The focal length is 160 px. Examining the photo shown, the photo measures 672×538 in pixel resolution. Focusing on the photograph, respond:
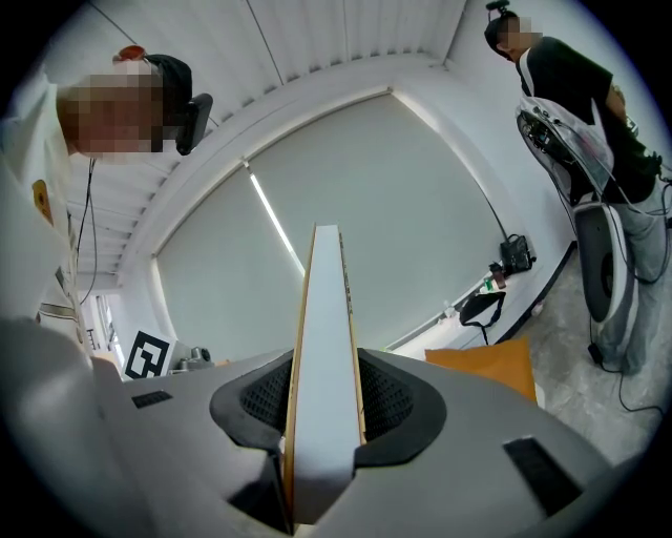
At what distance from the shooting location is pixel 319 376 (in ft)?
0.25

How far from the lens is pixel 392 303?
1077mm

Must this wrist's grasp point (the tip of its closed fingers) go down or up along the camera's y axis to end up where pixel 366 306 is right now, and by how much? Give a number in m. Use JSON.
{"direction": "down", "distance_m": 0.208}

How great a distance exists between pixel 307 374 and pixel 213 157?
1799 millimetres

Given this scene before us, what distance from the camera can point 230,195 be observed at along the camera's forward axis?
122.9 cm

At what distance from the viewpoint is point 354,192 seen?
3.662 feet

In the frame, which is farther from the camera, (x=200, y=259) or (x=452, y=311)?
(x=200, y=259)

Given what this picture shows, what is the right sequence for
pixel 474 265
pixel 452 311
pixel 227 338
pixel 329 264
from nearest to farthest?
pixel 329 264, pixel 452 311, pixel 474 265, pixel 227 338

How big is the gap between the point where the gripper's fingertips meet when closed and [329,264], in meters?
0.06

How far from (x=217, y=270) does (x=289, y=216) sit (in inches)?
31.95

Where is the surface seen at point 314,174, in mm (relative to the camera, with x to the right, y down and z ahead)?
(-163, -747, 1144)

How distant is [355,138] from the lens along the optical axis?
112.5 cm

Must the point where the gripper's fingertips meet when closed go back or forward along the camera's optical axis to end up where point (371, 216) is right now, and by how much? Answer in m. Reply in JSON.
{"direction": "forward", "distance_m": 0.996}

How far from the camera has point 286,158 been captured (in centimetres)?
116.8

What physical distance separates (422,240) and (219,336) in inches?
75.53

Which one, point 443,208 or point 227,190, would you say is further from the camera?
point 227,190

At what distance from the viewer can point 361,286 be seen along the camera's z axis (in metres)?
1.10

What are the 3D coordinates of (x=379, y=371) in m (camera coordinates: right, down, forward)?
(0.024, 0.056, 0.076)

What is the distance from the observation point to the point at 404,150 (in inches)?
42.89

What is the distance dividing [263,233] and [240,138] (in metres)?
0.92

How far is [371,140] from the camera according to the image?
111.4cm

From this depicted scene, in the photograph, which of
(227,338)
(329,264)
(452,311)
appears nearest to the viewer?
(329,264)

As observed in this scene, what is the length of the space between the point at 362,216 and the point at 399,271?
0.47 metres

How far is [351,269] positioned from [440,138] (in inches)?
59.00

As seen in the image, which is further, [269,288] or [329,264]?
[269,288]

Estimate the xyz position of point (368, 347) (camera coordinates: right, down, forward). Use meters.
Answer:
(0.240, 0.569, 1.079)

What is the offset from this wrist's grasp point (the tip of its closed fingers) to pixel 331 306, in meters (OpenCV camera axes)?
(0.004, -0.027, 0.002)
